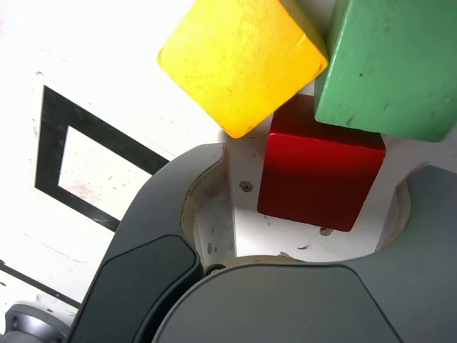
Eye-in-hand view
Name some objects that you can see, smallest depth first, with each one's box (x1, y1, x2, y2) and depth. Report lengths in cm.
- green block: [315, 0, 457, 141], 7.8 cm
- yellow block: [157, 0, 328, 138], 8.6 cm
- red block: [258, 94, 385, 232], 10.1 cm

